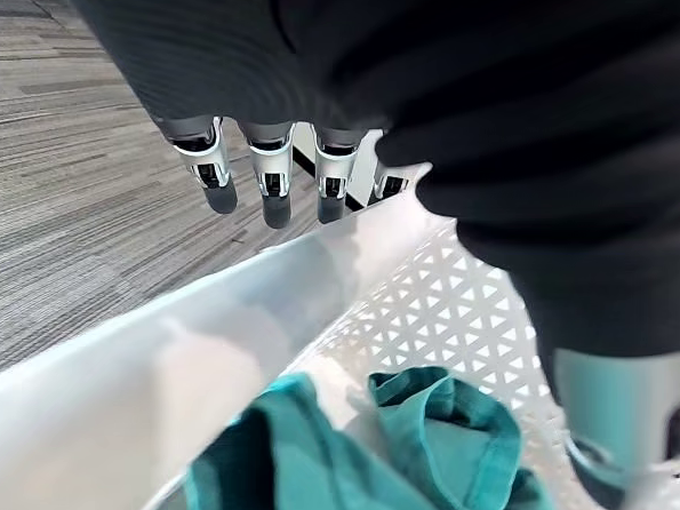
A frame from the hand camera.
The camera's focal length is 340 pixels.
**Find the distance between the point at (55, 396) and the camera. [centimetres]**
In camera coordinates, the point at (55, 396) has a depth of 6.2 centimetres.

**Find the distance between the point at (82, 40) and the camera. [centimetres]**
In camera coordinates, the point at (82, 40) has a depth of 104.8 centimetres.

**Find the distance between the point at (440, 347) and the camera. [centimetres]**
In camera coordinates, the point at (440, 347) has a depth of 20.7 centimetres.

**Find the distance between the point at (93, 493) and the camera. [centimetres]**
In camera coordinates, the point at (93, 493) has a depth of 6.2 centimetres.

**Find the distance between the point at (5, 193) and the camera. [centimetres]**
In camera coordinates, the point at (5, 193) has a depth of 62.6 centimetres.

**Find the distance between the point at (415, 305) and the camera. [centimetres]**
In camera coordinates, the point at (415, 305) has a depth of 21.3 centimetres.

